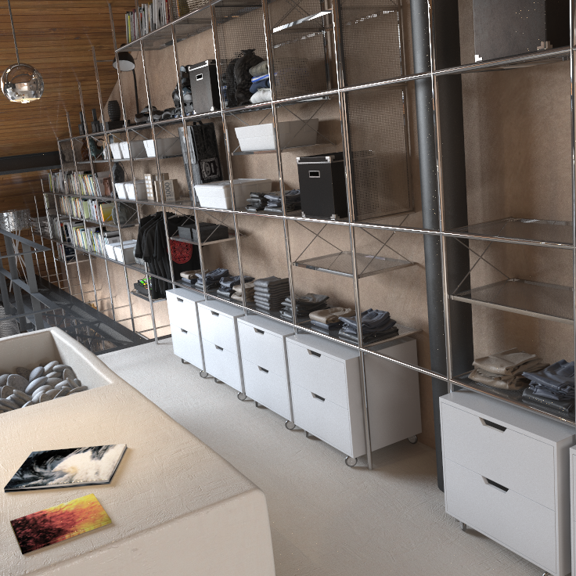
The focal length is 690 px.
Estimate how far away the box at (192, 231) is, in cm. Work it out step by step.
Edge pixels: (178, 232), (215, 228)
Physical size ≈ 26.8 cm
Size in pixels = √((215 - 178)² + (232 - 228)²) = 37 px
Distance = focal length · physical size / size in pixels = 690 · 26.8 / 37 = 499.8 cm
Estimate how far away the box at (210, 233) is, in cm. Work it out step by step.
Edge pixels: (191, 233), (228, 230)
Physical size ≈ 25.1 cm
Size in pixels = √((228 - 191)² + (233 - 230)²) = 37 px
Distance = focal length · physical size / size in pixels = 690 · 25.1 / 37 = 468.1 cm
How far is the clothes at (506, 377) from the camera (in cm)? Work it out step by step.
Edge pixels: (477, 373), (549, 363)
Physical size ≈ 27.3 cm
Size in pixels = √((549 - 477)² + (373 - 363)²) = 73 px
Distance = focal length · physical size / size in pixels = 690 · 27.3 / 73 = 258.0 cm
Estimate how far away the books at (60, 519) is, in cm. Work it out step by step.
Edge pixels: (16, 538), (103, 508)
Physical size ≈ 26.7 cm
Size in pixels = √((103 - 16)² + (538 - 508)²) = 92 px
Distance = focal length · physical size / size in pixels = 690 · 26.7 / 92 = 200.2 cm
